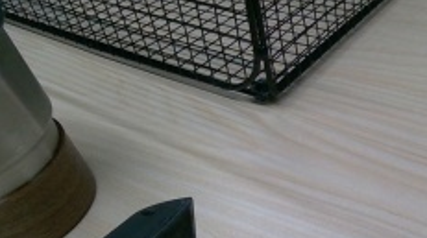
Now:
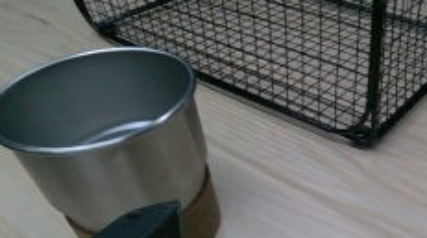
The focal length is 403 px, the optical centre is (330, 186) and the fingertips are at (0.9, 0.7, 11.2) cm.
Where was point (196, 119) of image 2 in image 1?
[17, 64]
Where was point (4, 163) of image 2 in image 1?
out of view
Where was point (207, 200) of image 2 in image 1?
[64, 170]
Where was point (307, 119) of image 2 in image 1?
[203, 77]
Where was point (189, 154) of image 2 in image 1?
[13, 107]
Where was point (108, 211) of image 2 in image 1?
out of view
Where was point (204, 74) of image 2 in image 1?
[90, 40]
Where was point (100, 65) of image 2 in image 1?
out of view
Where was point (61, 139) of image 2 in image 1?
out of view
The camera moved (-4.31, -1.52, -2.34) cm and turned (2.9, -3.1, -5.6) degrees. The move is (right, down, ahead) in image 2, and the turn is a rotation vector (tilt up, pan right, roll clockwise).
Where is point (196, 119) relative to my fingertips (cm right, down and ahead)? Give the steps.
Match in image 1: (17, 64)
Lens distortion: small
Without the rotation = (17, 64) rotated by (-2.9, 3.1, 5.6) degrees = (66, 63)
Disparity in x = 66 − 196 = -130 px
Pixels from centre = 66 − 330 = -264 px
Depth = (focal length × move right − pixels from centre × move ahead) ÷ disparity = (403 × (-4.31) − (-264) × (-2.34)) ÷ (-130) = (-1736.93 − 617.76) ÷ (-130) = -2354.69 ÷ (-130) = 18.1 cm
Right of the camera = (x − centre x) × depth ÷ focal length = (196 − 330) × 18.1 ÷ 403 = -6.0 cm
Down from the camera = (y − centre y) × depth ÷ focal length = (119 − 186) × 18.1 ÷ 403 = -3.0 cm
Offset = (right, down, depth) − fingertips = (-6.0, -3.0, 18.1) − (0.9, 0.7, 11.2) = (-6.9, -3.7, 6.9) cm
Between the fingers? no
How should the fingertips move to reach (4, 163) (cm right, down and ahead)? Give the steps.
Match in image 1: out of view, so can't triangulate
Depth by eye ≈ 25.6 cm
Right of the camera ≈ -20.9 cm
Down from the camera ≈ -1.5 cm
Offset = (right, down, depth) − fingertips = (-20.9, -1.5, 25.6) − (0.9, 0.7, 11.2) = (-21.8, -2.2, 14.4) cm
Between the fingers? no
